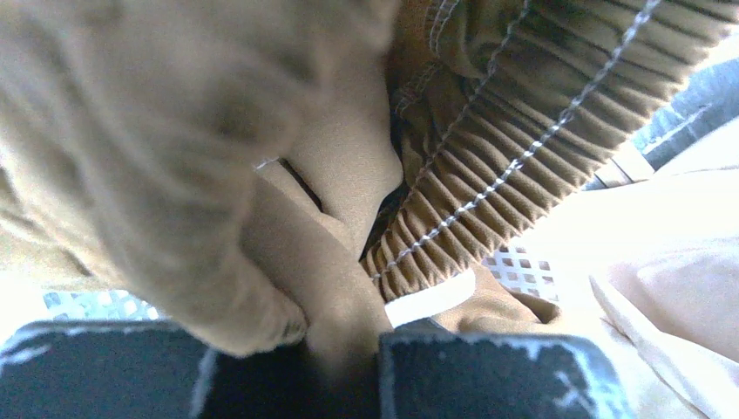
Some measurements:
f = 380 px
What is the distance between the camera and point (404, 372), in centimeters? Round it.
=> approx. 3 centimeters
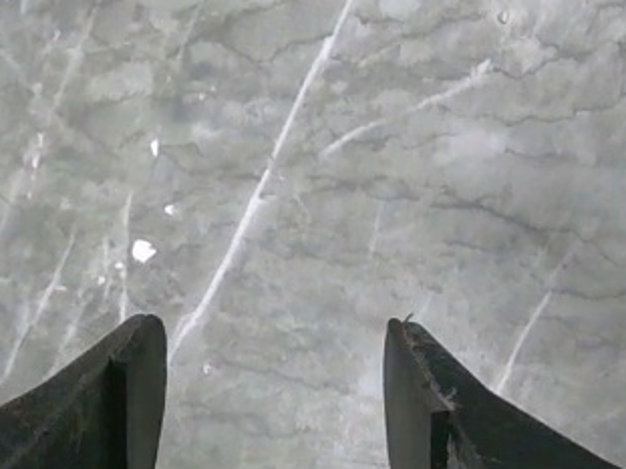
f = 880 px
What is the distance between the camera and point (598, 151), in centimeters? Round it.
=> approx. 17 centimeters
